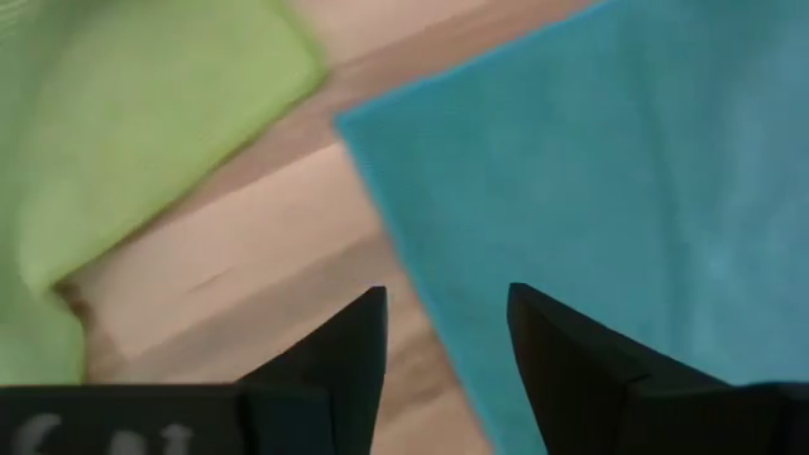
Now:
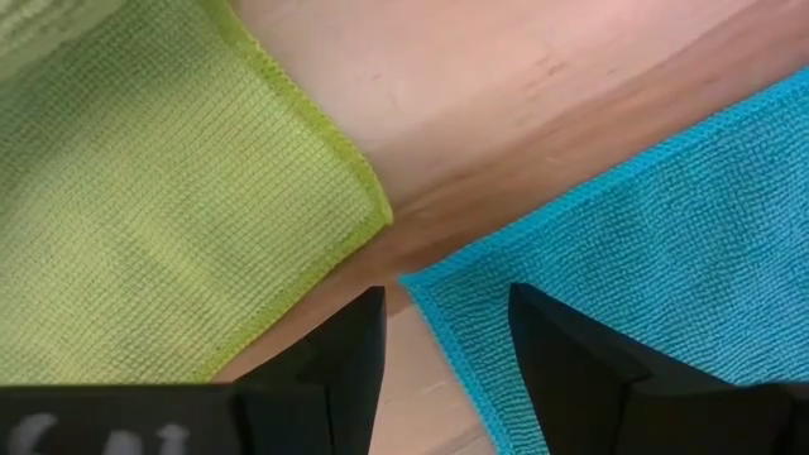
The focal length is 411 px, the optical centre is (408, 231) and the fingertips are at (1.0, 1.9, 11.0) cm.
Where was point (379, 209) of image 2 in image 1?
[318, 65]
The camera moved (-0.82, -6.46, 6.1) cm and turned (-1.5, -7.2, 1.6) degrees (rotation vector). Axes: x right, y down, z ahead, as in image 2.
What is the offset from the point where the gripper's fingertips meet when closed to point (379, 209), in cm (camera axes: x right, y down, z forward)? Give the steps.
Same point in image 1: (318, 65)
Lens distortion: small
Corrected for the turn = (318, 65) rotated by (1.5, 7.2, -1.6) degrees = (366, 58)
Disparity in y = 58 − 209 = -151 px
Pixels from centre = 58 − 231 = -173 px
Depth = (focal length × move down − pixels from centre × move ahead) ÷ disparity = (411 × (-6.46) − (-173) × 6.1) ÷ (-151) = (-2655.06 − (-1055.3)) ÷ (-151) = -1599.76 ÷ (-151) = 10.6 cm
Right of the camera = (x − centre x) × depth ÷ focal length = (379 − 408) × 10.6 ÷ 411 = -0.7 cm
Down from the camera = (y − centre y) × depth ÷ focal length = (209 − 231) × 10.6 ÷ 411 = -0.6 cm
From the fingertips = (right, down, depth) − fingertips = (-0.7, -0.6, 10.6) − (1.0, 1.9, 11.0) = (-1.7, -2.5, -0.4) cm
Between the fingers? no
